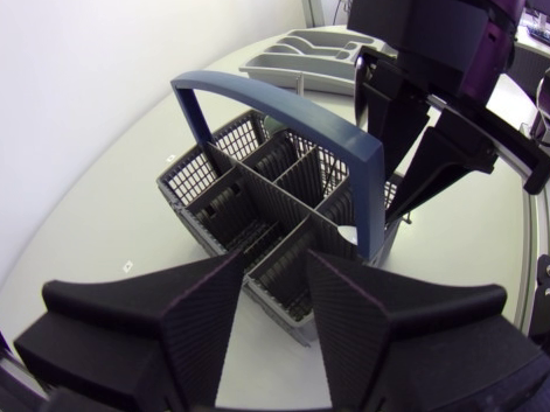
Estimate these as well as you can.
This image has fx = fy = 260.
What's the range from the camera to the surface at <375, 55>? 15.9 cm or so.
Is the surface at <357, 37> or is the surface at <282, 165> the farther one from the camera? The surface at <357, 37> sits farther back.
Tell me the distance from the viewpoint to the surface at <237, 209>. Roughly 29.3 cm.
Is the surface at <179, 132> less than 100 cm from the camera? Yes.
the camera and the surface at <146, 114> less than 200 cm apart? Yes.
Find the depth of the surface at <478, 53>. Looks like 8.7 cm.
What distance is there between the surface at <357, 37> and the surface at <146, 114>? Roughly 62.8 cm in a straight line.
